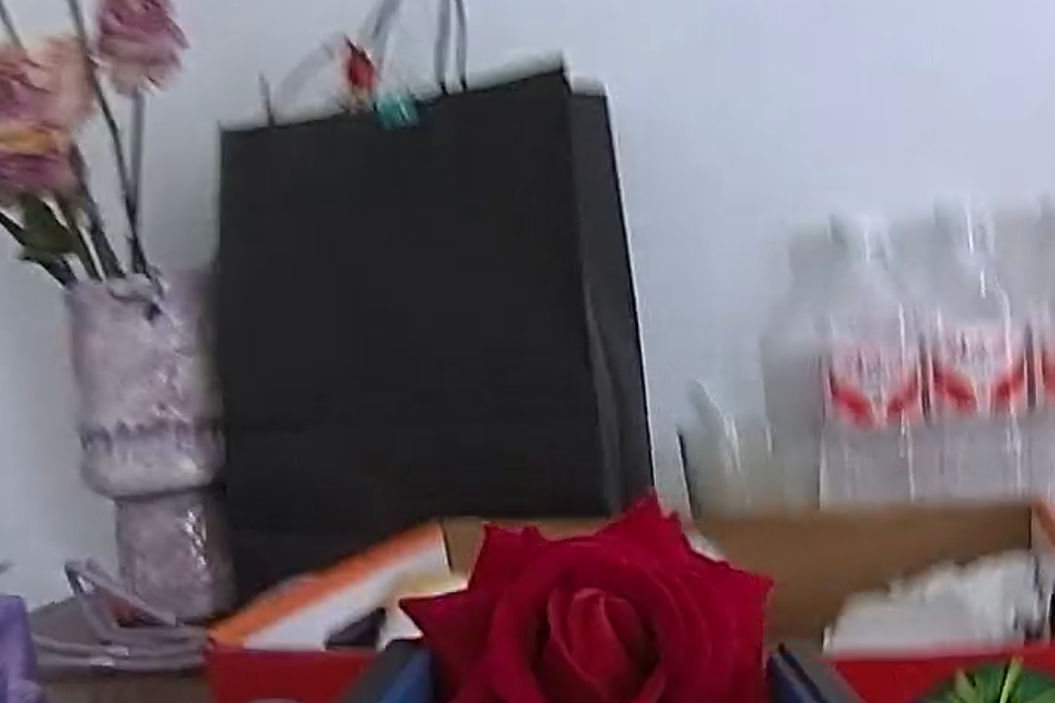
> Is the orange-edged cardboard box at (1054, 690) to the right of the black paper bag at (430, 316) or to the left of it, in the image?
right
> Can you tell me if the black paper bag at (430, 316) is narrow enough for a gripper that opens to 10 centimeters? (Y/N)
N
> would the black paper bag at (430, 316) travel farther from the camera or closer to it on its way to the orange-edged cardboard box at (1054, 690)?
closer
> Take the black paper bag at (430, 316) as the reference point: in the frame, is the orange-edged cardboard box at (1054, 690) up or down from it?
down
